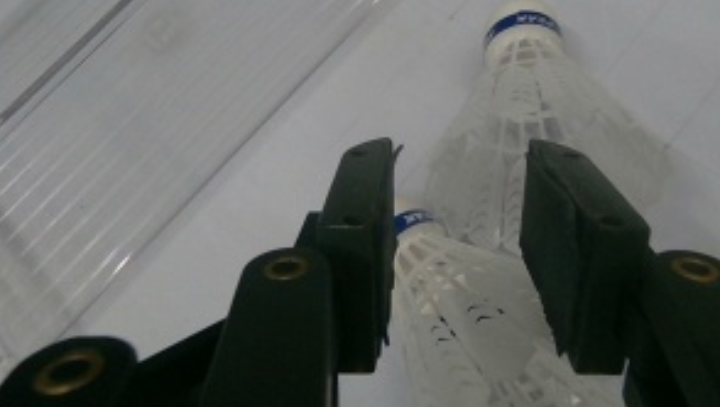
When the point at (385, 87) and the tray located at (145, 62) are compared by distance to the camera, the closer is the point at (385, 87).
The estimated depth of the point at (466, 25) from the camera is 7.6 in.
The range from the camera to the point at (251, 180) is 7.9 in.
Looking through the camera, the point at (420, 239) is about 5.5 in away.
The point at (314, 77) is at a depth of 8.1 in.
